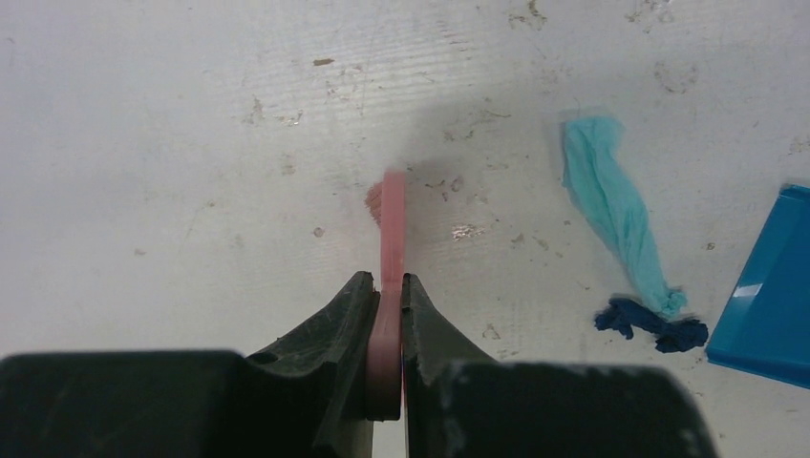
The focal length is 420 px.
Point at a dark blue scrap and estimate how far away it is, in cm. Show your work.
Pixel: (682, 334)
Endpoints: (601, 312), (704, 343)
Span in pixels = √((704 - 601)² + (343 - 312)²) = 108 px
Actual span ≈ 7.2 cm
Distance from the camera = focal length · actual span / span in pixels = 420 · 7.2 / 108 = 28.0 cm
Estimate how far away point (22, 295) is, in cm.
32.4
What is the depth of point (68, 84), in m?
0.269
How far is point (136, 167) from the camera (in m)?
0.283
